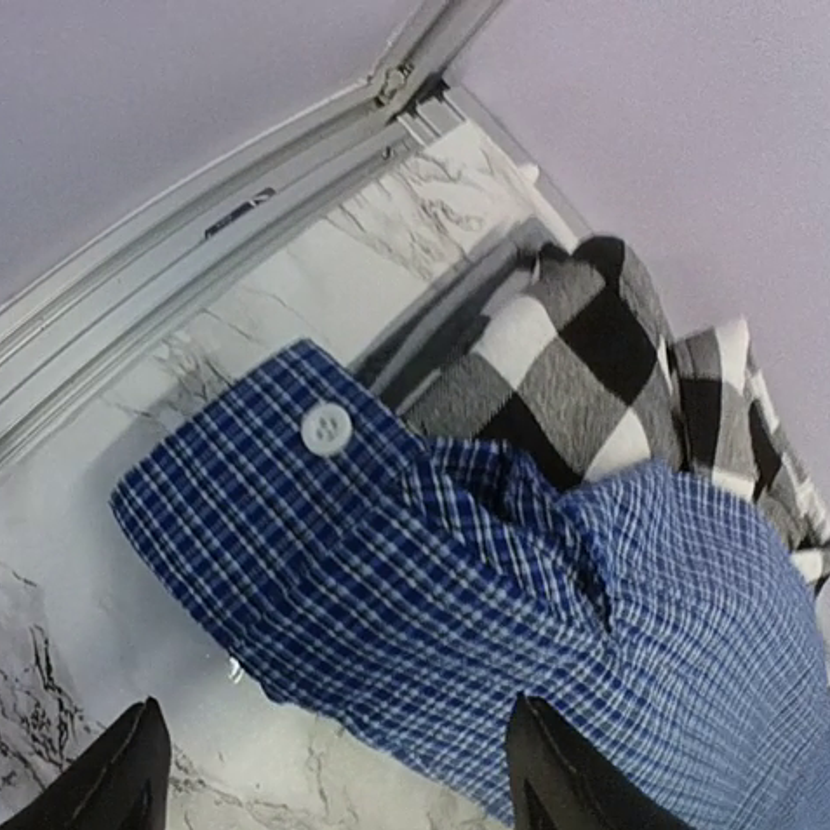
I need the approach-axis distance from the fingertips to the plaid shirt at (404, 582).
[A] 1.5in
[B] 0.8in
[A]

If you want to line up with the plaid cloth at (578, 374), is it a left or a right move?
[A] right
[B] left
[A]

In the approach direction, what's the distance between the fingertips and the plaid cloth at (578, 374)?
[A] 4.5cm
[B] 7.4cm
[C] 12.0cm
[C]

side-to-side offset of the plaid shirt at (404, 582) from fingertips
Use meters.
Right by 0.014m.

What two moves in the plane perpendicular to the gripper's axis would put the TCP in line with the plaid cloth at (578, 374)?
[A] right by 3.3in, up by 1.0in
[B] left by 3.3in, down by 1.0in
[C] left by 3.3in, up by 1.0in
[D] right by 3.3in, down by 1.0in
[A]

